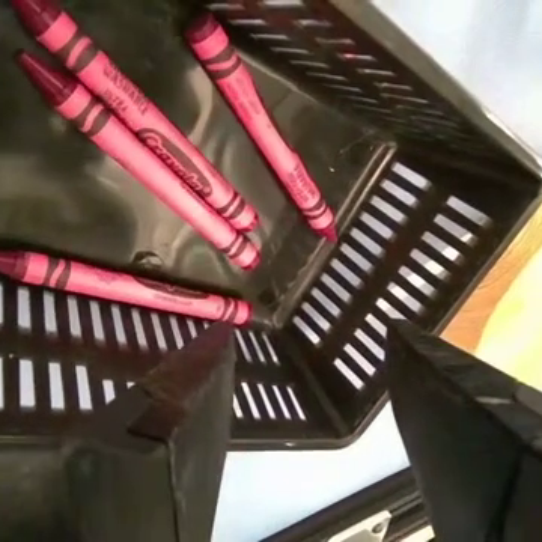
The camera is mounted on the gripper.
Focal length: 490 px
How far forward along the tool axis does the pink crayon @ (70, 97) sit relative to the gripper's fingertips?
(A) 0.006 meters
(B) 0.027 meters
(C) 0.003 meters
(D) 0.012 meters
B

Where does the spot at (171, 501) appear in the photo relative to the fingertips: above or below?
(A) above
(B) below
B

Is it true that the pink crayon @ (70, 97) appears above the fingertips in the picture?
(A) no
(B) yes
B

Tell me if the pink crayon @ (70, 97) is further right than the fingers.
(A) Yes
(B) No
B

